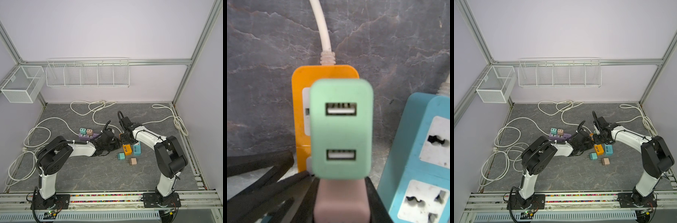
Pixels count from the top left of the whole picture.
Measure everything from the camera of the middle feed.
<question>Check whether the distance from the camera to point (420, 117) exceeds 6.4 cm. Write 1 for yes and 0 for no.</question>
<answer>1</answer>
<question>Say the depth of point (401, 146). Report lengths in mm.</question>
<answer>117 mm</answer>
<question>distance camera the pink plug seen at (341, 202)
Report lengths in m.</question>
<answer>0.063 m</answer>
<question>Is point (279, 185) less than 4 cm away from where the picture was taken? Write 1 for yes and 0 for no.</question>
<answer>0</answer>
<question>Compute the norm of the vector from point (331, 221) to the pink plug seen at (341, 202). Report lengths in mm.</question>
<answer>9 mm</answer>
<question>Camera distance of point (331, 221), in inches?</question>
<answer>2.4 in</answer>
